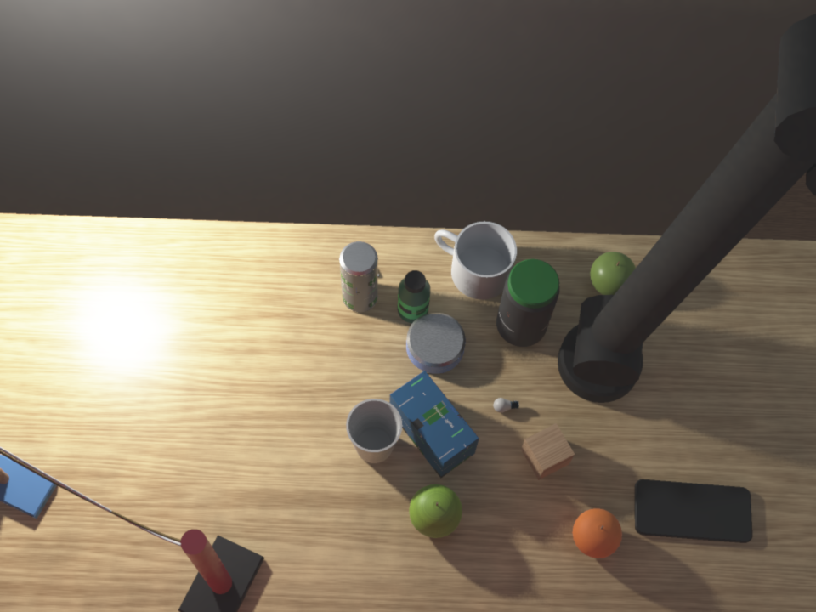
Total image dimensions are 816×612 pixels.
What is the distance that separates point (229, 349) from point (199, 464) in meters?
0.175

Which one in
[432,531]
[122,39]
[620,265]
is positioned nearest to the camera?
[432,531]

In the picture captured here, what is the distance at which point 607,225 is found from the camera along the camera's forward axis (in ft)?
7.556

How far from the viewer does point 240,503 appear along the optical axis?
5.131ft

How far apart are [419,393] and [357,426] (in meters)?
0.098

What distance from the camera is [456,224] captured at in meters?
2.315

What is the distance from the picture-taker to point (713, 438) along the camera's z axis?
63.77 inches

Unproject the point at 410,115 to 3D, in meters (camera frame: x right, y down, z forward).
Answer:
(0.005, -0.328, 1.956)

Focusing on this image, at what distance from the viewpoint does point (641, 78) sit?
184.3 centimetres

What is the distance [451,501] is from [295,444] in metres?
0.243

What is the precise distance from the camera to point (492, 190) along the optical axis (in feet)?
7.171

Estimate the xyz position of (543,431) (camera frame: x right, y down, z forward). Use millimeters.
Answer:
(186, 172, 1565)

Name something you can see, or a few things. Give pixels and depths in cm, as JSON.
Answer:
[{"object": "jar", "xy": [528, 303], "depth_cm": 153.3}, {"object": "cup", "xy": [374, 429], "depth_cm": 160.8}]

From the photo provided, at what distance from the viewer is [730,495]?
1578mm

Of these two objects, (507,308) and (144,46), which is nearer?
(507,308)

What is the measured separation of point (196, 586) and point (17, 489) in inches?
11.17

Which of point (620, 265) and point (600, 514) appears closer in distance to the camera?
point (600, 514)

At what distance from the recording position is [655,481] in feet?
5.194
